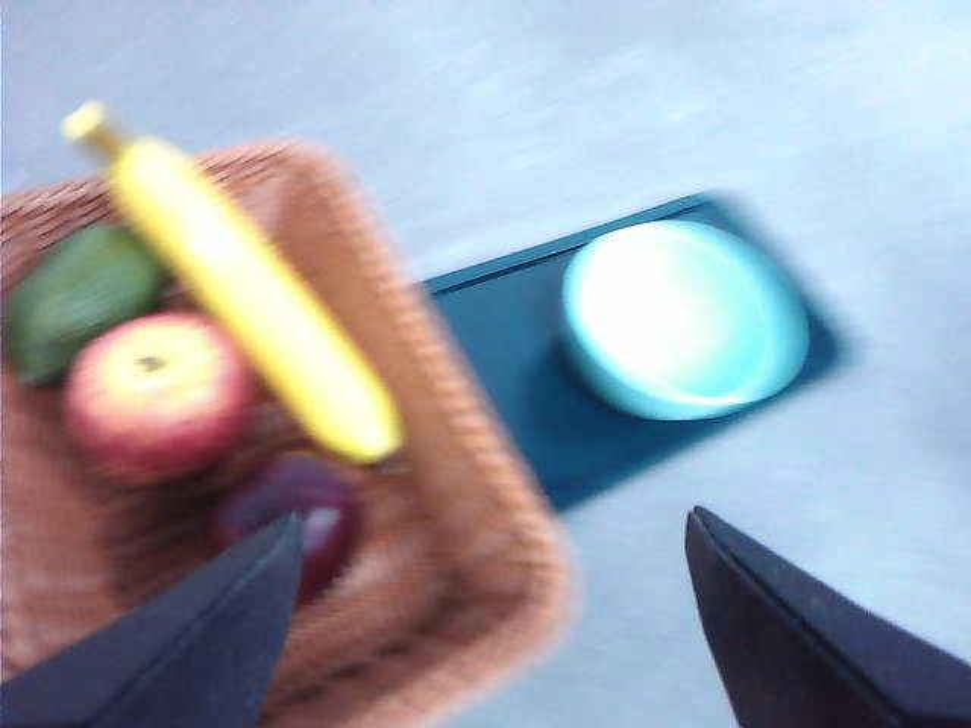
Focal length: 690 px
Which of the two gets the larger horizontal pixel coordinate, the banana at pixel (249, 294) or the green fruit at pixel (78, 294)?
the banana
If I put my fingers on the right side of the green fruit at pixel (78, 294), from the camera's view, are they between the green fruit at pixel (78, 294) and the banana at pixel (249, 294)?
yes
